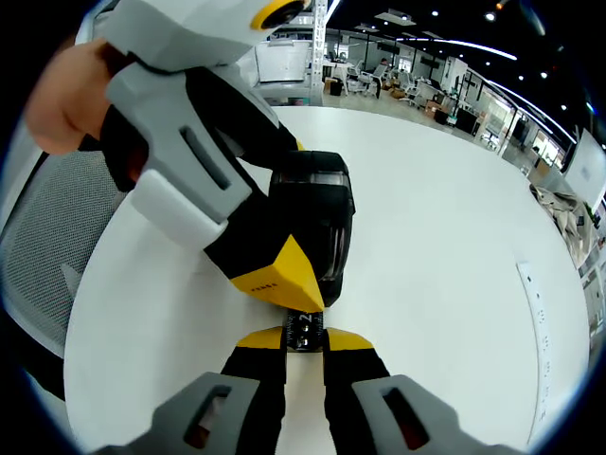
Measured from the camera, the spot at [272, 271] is 6.9 centimetres away.
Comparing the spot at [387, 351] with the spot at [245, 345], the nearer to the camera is the spot at [245, 345].
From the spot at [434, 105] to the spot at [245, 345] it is 497.8 centimetres.
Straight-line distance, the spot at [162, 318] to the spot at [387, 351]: 17.3 centimetres.
